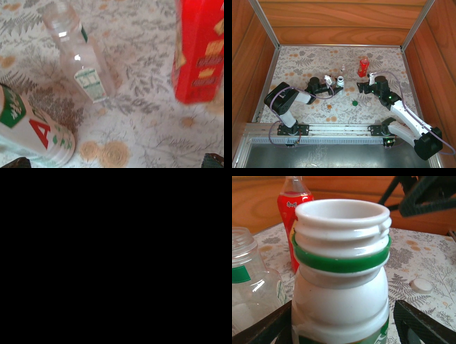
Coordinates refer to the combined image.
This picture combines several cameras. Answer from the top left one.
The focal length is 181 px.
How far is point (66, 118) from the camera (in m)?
0.32
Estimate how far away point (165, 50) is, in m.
0.34
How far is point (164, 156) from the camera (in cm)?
24.9
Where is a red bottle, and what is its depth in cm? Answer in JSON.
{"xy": [205, 47], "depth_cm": 17.4}
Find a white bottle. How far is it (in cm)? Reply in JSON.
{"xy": [16, 120], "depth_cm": 17.1}
